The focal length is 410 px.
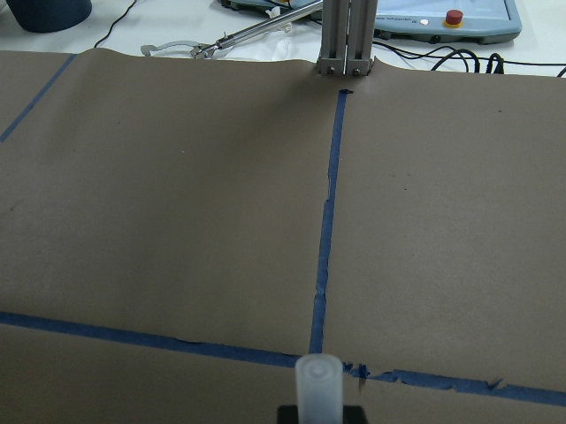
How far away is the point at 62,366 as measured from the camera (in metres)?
0.316

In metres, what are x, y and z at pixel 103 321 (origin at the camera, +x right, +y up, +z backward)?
(-0.149, -0.092, -0.338)

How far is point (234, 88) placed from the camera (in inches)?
21.01

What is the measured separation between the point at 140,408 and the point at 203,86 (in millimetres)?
393

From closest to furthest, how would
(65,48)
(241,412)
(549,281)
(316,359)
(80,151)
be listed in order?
1. (316,359)
2. (241,412)
3. (549,281)
4. (80,151)
5. (65,48)

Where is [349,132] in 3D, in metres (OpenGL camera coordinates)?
(0.076, 0.091, -0.471)

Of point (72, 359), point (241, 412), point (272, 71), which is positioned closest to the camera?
point (241, 412)

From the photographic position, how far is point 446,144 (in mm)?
452

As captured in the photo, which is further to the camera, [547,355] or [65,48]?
[65,48]

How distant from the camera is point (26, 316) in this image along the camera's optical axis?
0.344 meters

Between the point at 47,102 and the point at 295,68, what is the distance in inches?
12.97

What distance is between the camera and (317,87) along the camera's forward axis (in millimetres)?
527

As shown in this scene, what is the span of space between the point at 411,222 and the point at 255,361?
0.193m

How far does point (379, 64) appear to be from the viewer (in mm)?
548

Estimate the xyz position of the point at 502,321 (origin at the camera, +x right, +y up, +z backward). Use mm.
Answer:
(173, -88, -323)

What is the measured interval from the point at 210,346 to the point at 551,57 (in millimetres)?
768

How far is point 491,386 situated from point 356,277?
125mm

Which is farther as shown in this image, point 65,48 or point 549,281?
point 65,48

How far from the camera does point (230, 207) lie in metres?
0.409

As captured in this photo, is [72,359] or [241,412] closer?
[241,412]

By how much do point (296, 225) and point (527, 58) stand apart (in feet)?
1.995

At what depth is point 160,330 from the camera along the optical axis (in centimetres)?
33.1

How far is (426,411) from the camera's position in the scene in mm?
285
